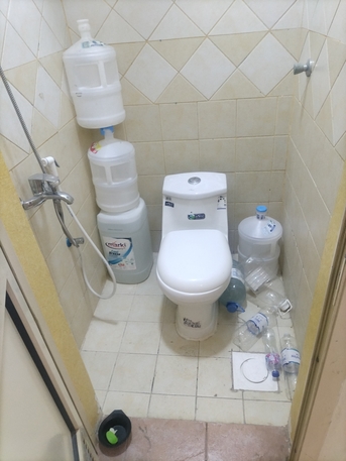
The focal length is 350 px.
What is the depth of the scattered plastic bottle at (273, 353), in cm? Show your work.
Endpoints: (268, 328), (276, 379)
True size ≈ 24.4 cm
Size in pixels = √((276 - 268)² + (379 - 328)²) = 52 px
Depth = focal length · true size / size in pixels = 350 · 24.4 / 52 = 164.2 cm
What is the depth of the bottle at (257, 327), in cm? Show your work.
Endpoints: (237, 345), (274, 310)
True size ≈ 26.8 cm
Size in pixels = √((274 - 237)² + (345 - 310)²) = 51 px
Depth = focal length · true size / size in pixels = 350 · 26.8 / 51 = 183.9 cm
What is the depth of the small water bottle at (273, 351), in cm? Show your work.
Endpoints: (268, 328), (277, 381)
True size ≈ 25.3 cm
Size in pixels = √((277 - 268)² + (381 - 328)²) = 54 px
Depth = focal length · true size / size in pixels = 350 · 25.3 / 54 = 164.0 cm
